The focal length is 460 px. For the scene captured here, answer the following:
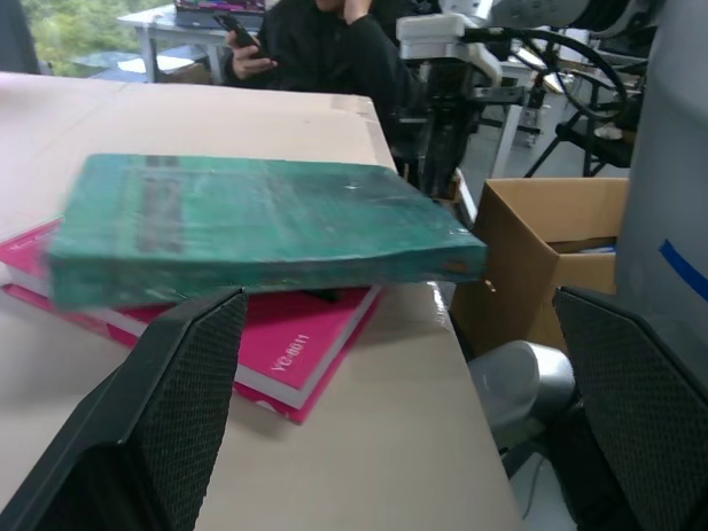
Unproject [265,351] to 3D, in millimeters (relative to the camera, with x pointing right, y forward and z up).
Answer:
(-44, 227, -43)

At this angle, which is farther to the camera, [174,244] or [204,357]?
[174,244]

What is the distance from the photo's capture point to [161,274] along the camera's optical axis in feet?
0.757

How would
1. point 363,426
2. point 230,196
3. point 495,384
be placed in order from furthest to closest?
point 495,384 → point 230,196 → point 363,426

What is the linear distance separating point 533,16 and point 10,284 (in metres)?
0.435

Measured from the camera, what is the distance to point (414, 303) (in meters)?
0.309

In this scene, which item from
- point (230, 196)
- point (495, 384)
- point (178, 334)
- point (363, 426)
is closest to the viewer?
point (178, 334)

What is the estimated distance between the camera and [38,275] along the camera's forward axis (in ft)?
0.865

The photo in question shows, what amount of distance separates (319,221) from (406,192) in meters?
0.095

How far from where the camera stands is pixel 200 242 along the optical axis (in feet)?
0.821

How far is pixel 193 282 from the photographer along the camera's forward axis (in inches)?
9.28

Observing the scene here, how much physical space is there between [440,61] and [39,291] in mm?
345

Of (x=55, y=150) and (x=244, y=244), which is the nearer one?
(x=244, y=244)

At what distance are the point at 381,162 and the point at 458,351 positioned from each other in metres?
0.296

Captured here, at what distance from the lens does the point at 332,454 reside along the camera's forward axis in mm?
213

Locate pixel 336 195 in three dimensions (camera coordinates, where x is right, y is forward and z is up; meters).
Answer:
(-0.013, 0.332, 0.051)

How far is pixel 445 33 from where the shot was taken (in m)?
0.366

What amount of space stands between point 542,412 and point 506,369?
5.3 centimetres

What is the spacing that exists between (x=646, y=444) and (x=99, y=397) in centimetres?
8.3

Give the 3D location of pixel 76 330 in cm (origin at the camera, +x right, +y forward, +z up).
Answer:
(-16.2, 26.4, -3.8)

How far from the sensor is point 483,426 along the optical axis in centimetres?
23.4

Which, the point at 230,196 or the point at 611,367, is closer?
the point at 611,367

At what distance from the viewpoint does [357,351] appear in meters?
0.268
